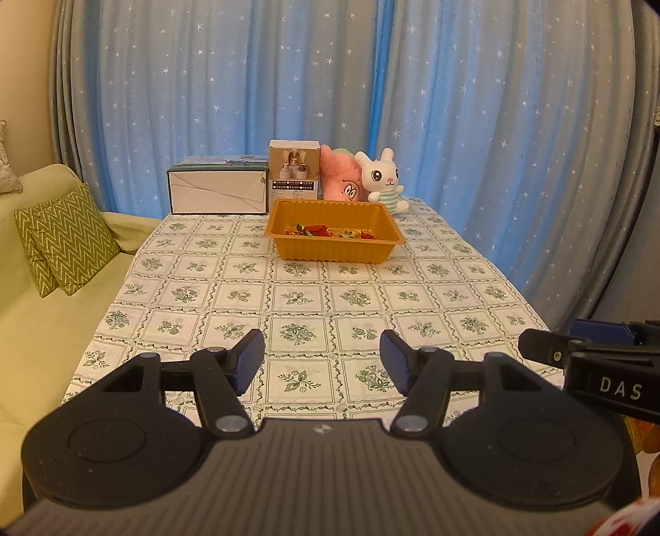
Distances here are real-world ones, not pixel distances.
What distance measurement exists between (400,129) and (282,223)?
52.9 cm

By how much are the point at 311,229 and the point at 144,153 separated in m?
0.99

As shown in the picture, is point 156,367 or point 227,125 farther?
point 227,125

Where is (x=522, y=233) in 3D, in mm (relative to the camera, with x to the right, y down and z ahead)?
(848, -115, 1100)

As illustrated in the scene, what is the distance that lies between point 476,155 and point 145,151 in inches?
53.47

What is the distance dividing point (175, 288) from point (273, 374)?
0.26 m

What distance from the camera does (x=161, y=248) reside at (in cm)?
63.0

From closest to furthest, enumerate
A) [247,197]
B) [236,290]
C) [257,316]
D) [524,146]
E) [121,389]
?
[121,389], [257,316], [236,290], [247,197], [524,146]

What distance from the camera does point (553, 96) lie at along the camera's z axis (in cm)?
77.2

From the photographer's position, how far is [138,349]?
0.39m

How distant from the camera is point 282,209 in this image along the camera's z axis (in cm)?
74.0

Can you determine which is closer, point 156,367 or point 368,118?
point 156,367

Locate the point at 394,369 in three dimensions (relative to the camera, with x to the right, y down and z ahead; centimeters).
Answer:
(2.8, 4.3, 11.3)

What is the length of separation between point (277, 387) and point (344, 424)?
34.0 centimetres

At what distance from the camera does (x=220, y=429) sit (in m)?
0.06

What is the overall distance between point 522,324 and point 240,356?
22.36 inches

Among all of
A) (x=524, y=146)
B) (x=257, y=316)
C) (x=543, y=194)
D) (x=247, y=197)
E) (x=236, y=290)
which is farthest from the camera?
(x=543, y=194)

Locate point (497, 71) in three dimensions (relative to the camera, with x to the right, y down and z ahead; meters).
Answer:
(0.608, -0.659, 0.790)

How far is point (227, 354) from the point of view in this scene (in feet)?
0.33

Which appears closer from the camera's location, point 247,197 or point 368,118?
point 247,197

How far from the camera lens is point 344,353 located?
430 mm

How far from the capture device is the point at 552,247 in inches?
42.34

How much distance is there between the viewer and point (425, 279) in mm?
607
